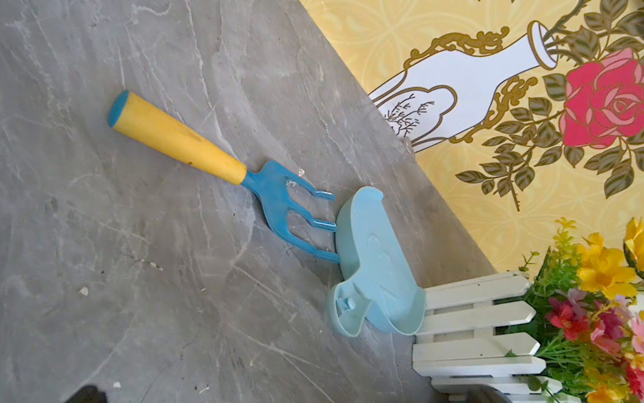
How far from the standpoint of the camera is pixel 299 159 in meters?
0.376

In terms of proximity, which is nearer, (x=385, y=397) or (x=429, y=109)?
(x=385, y=397)

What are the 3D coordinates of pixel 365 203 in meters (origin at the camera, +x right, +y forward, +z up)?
(0.046, 0.424, -0.002)

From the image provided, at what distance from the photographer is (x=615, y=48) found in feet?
1.581

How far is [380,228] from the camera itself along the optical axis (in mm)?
443

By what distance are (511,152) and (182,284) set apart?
531mm

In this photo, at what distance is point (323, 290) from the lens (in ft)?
1.118

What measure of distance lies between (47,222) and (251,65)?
0.787 feet

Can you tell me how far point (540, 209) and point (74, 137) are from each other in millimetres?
667

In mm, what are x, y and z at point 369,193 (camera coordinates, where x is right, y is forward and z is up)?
(51, 431, 8)

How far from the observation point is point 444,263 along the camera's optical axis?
554 mm

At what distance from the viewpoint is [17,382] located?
0.517 feet

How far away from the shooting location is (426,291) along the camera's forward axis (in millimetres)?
454

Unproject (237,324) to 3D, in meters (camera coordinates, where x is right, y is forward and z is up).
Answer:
(-0.061, 0.259, -0.081)

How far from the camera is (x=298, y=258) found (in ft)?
1.079

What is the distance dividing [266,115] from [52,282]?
0.757ft

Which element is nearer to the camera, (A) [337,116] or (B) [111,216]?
(B) [111,216]

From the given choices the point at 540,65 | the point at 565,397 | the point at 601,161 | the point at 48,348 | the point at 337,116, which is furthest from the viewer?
the point at 601,161

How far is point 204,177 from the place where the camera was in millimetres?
277

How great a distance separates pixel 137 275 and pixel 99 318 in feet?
0.101

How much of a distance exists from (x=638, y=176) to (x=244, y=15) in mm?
578

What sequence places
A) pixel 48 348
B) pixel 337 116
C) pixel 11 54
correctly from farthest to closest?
pixel 337 116 > pixel 11 54 > pixel 48 348
